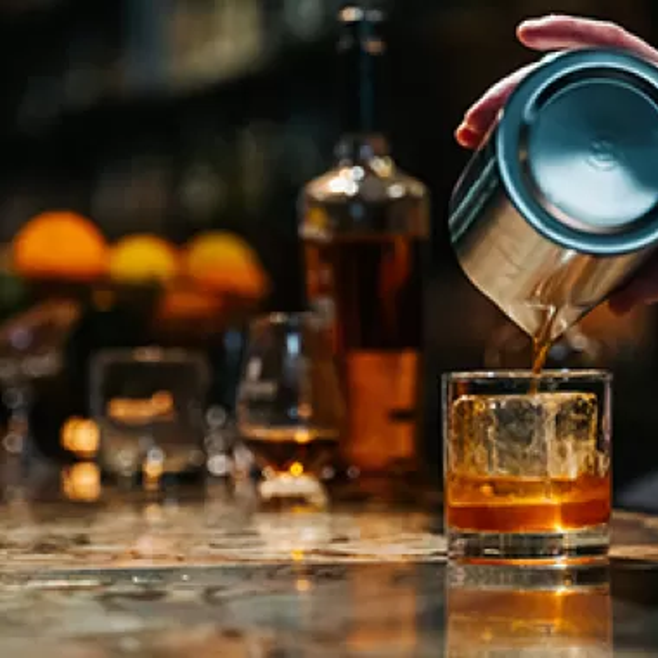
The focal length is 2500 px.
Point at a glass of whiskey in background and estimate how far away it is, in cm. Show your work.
Pixel: (291, 407)
Edge pixels: (284, 314), (296, 504)
Size in the image = sqrt((296 - 284)^2 + (504 - 314)^2) = 190 px
Actual size ≈ 10.9 cm
Depth = focal length * actual size / size in the image = 2500 * 10.9 / 190 = 143.4 cm
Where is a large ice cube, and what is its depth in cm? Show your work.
Pixel: (525, 435)
Edge pixels: (451, 435), (596, 435)
Size in the image = 596 - 451 = 145 px
Actual size ≈ 6.4 cm
Depth = focal length * actual size / size in the image = 2500 * 6.4 / 145 = 110.3 cm
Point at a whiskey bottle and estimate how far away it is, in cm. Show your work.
Pixel: (369, 267)
Edge pixels: (352, 7), (383, 489)
Size in the image = sqrt((383 - 352)^2 + (489 - 7)^2) = 483 px
Actual size ≈ 30.2 cm
Depth = focal length * actual size / size in the image = 2500 * 30.2 / 483 = 156.3 cm
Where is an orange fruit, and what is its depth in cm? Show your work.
Pixel: (59, 248)
Edge pixels: (12, 245), (108, 250)
Size in the image = sqrt((108 - 12)^2 + (250 - 245)^2) = 96 px
Actual size ≈ 6.9 cm
Depth = focal length * actual size / size in the image = 2500 * 6.9 / 96 = 179.7 cm
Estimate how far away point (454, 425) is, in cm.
111.5
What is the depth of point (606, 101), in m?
1.058
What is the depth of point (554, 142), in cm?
104.9
